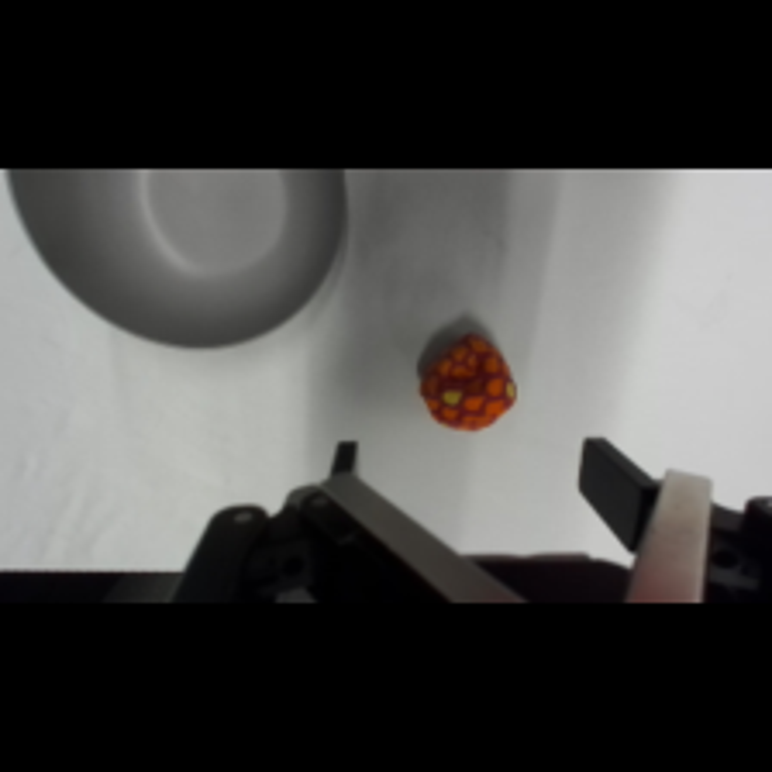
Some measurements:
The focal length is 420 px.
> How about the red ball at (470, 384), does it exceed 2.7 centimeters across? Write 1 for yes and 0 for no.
1
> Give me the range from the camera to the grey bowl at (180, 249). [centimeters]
28.5 centimeters
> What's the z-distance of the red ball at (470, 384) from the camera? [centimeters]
27.1 centimeters
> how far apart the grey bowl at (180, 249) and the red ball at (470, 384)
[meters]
0.217 meters
